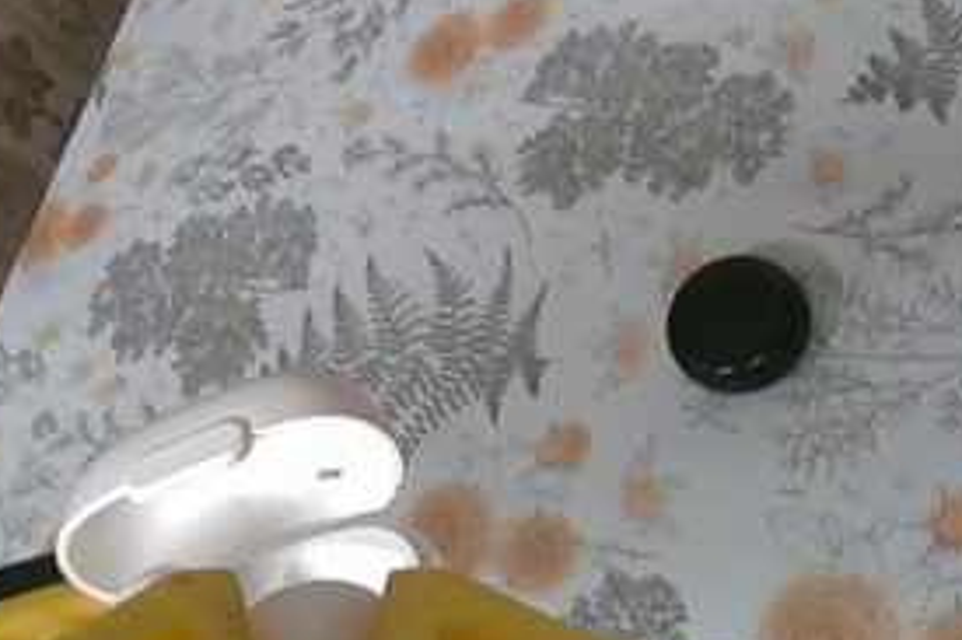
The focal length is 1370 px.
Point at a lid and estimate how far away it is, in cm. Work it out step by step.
Pixel: (264, 477)
Edges: (70, 504), (405, 475)
Apparent span = √((405 − 70)² + (504 − 475)²) = 336 px
Physical span ≈ 4.2 cm
Distance = focal length × physical span / apparent span = 1370 × 4.2 / 336 = 17.1 cm
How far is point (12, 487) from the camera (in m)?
0.694
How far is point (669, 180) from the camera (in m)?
0.530
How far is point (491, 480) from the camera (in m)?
0.510
